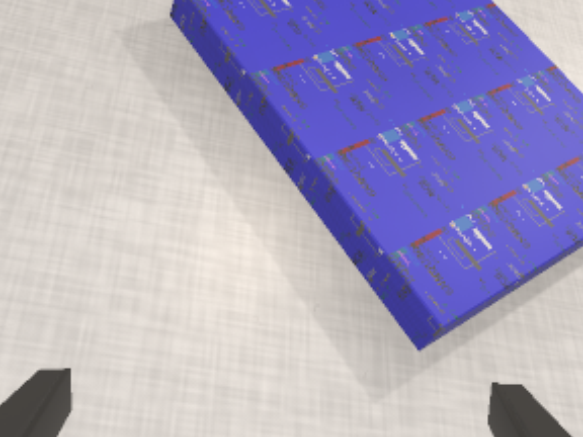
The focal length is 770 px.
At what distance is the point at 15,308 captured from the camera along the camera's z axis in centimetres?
27.3

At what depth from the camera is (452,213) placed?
0.34m

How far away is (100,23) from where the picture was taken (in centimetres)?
36.3

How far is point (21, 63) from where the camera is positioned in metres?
0.34

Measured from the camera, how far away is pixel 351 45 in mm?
377

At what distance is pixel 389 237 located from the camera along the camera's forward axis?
31.6cm

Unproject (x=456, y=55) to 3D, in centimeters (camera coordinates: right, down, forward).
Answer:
(8.7, -8.6, 39.9)

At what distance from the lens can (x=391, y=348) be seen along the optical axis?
1.029ft

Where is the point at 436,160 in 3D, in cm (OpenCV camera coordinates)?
(6.6, -2.7, 35.0)

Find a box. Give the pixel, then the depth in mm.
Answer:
(415, 124), 360 mm

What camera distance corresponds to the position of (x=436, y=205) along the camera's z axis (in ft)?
1.10
